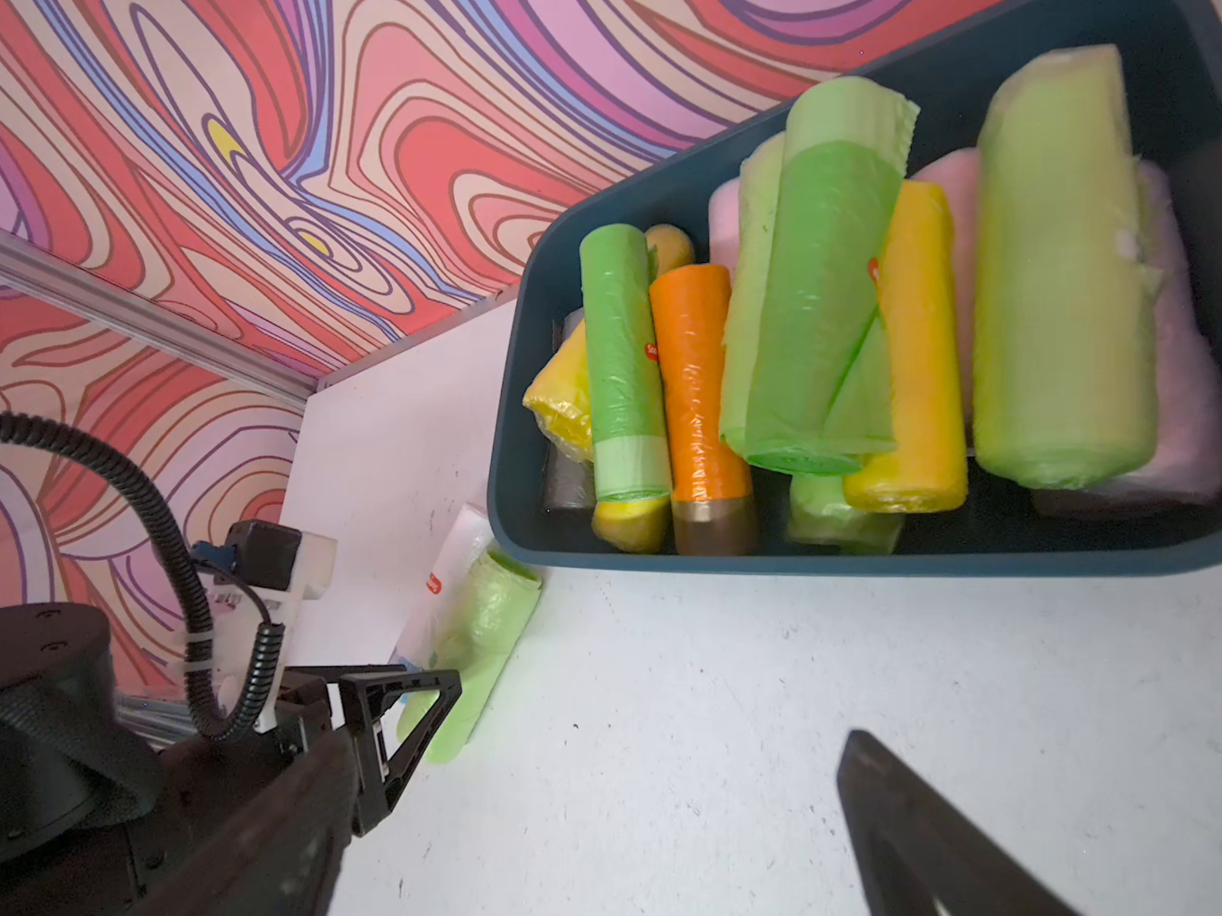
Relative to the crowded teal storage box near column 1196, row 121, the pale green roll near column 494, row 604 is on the left in the image.
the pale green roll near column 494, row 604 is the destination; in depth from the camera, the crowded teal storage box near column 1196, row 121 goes farther
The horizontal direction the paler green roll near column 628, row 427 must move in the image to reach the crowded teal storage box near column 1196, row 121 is right.
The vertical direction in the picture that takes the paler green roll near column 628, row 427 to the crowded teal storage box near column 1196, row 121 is up.
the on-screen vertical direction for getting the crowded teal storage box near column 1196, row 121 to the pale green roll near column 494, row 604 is down
